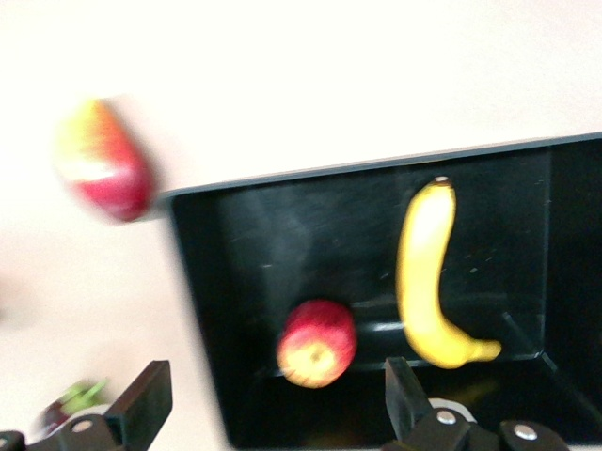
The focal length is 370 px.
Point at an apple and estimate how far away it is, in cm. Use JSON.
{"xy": [316, 349], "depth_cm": 32.9}
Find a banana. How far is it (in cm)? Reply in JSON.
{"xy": [437, 340], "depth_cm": 34.6}
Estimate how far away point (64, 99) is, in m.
0.345
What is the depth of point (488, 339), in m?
0.374
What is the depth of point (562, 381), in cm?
33.9
